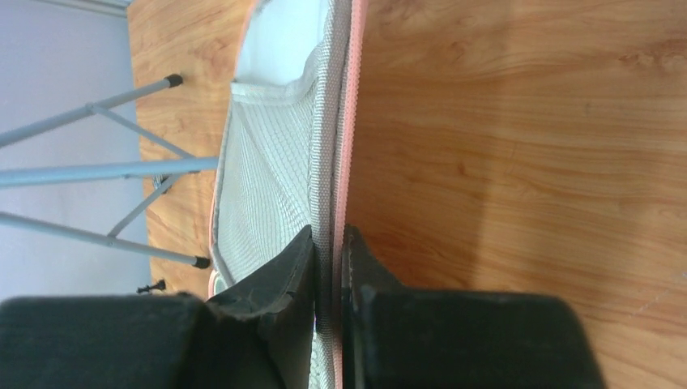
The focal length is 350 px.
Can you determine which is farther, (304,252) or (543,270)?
(543,270)

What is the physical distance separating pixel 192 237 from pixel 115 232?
0.16 m

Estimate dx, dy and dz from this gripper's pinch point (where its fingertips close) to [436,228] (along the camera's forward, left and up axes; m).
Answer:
(0.101, -0.075, -0.008)

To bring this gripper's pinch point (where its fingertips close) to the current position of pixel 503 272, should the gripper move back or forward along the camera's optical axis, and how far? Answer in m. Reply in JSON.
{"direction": "forward", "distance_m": 0.069}

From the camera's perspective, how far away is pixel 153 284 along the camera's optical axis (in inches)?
33.44

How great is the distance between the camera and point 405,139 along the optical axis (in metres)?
0.26

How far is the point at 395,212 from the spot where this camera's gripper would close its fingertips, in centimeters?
13.6

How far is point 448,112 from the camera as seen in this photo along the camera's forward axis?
23.3cm

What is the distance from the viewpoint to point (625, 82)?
165 millimetres

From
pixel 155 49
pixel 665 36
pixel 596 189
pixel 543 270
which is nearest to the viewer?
pixel 665 36

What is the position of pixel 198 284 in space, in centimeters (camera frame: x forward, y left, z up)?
(61.9, 25.2, -16.5)

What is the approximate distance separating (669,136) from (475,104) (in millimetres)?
95

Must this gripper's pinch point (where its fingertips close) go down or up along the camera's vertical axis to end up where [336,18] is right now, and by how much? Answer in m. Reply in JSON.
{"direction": "up", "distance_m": 0.074}

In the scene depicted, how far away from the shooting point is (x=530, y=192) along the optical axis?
0.660 ft

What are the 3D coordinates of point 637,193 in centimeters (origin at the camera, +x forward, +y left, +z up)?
(16.6, -14.4, 0.0)

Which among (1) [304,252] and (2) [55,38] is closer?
(1) [304,252]

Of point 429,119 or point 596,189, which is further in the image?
point 429,119

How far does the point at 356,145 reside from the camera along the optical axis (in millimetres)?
298

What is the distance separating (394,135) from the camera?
0.878 ft

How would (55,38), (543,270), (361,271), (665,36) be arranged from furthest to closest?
(55,38)
(543,270)
(665,36)
(361,271)

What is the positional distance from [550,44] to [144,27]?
74.0cm

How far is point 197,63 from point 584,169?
1.669ft

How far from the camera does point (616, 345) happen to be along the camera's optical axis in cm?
17.9

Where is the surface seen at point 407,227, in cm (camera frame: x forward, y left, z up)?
(26.8, -5.2, -2.7)

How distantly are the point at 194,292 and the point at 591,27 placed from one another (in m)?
0.67

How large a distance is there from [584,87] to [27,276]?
3.433 ft

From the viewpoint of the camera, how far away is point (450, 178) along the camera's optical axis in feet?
0.78
